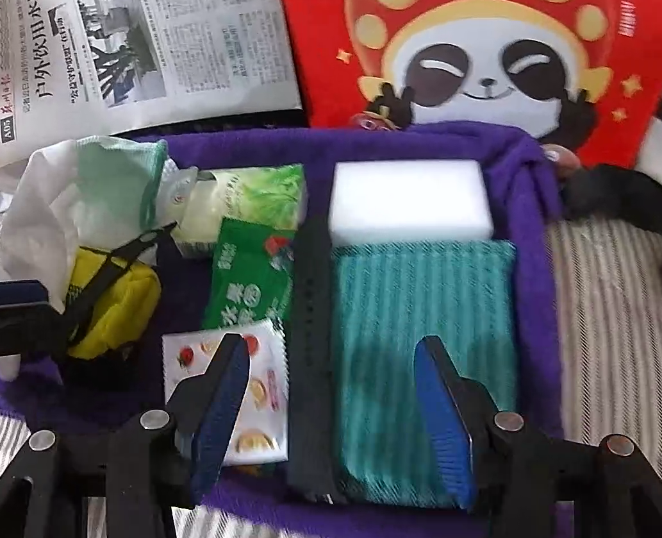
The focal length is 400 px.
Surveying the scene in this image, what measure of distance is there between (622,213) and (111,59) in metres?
0.37

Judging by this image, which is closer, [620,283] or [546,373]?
[546,373]

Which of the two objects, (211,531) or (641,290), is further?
(641,290)

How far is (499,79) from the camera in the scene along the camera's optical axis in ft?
0.60

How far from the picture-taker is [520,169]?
190 mm

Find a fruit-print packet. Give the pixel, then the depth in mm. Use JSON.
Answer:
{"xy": [259, 385], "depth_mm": 167}

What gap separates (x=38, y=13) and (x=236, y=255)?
0.26 m

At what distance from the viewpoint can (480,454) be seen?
0.229 feet

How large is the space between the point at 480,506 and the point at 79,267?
232 mm

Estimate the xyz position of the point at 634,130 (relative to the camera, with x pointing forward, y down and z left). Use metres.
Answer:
(0.177, -0.081, -0.186)

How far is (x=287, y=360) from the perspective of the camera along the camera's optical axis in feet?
0.57

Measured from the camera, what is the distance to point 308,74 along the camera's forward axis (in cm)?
21.9

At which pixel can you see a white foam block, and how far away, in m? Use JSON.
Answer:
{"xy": [410, 201], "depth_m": 0.194}

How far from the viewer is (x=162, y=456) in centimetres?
7.0

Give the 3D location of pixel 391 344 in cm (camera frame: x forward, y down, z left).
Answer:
(16.2, 3.2, -2.5)

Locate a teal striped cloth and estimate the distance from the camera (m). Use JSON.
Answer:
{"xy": [421, 319], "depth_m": 0.164}

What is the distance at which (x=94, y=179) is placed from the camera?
0.19m

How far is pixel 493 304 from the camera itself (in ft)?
0.52

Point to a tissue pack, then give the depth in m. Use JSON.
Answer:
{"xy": [248, 192], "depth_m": 0.222}

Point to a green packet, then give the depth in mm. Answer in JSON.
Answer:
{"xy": [252, 282], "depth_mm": 196}

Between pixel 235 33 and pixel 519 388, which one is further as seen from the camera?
pixel 235 33

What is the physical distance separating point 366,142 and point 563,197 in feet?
0.42

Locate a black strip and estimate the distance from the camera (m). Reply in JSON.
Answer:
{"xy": [311, 319], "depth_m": 0.176}
